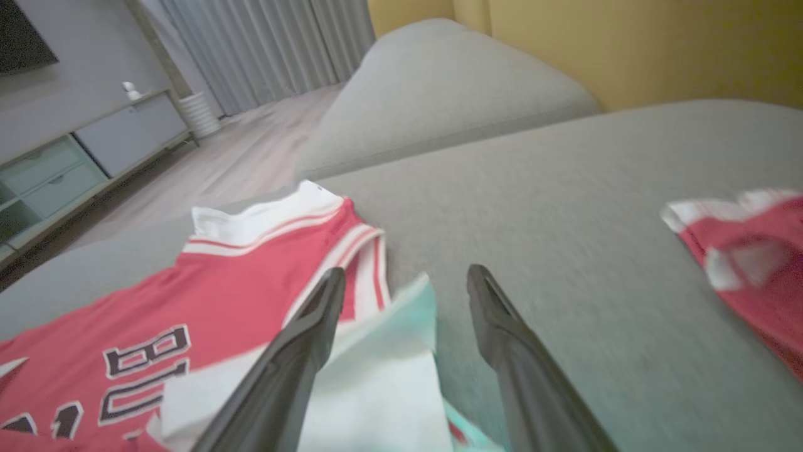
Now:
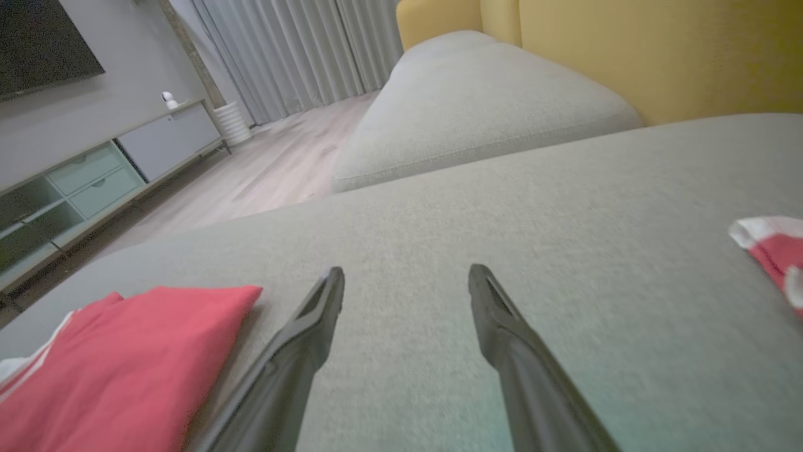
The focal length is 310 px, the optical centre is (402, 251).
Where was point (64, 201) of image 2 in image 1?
[19, 199]
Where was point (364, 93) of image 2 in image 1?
[337, 82]
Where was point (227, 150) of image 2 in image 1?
[195, 143]
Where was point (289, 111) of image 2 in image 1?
[260, 101]
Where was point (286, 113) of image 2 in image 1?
[257, 103]
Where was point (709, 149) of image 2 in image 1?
[654, 135]
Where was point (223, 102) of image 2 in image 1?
[189, 92]
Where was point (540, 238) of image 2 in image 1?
[483, 226]
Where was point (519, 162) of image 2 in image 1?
[473, 151]
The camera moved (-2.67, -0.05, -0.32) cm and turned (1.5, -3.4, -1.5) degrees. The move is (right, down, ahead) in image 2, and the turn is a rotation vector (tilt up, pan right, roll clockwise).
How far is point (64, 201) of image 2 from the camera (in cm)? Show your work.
Match in image 1: (19, 199)
Lens distortion: too large to triangulate
Depth ~ 155.4 cm
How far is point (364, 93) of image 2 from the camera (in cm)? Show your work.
Match in image 1: (337, 82)
Lens distortion: small
Without the rotation = (337, 82) rotated by (-1.5, 3.4, 1.5) degrees = (361, 93)
Parallax in x = 361 - 364 = -3 px, too small to triangulate
Depth ~ 333.7 cm
